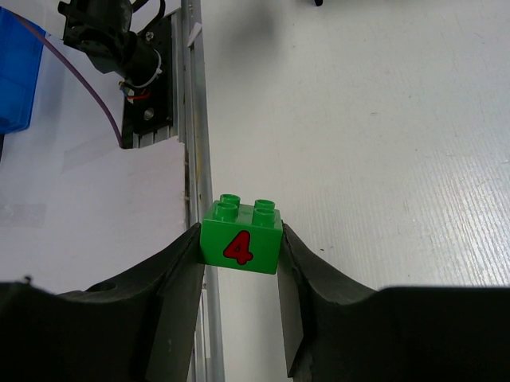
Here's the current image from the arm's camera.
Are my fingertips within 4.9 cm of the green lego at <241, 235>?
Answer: Yes.
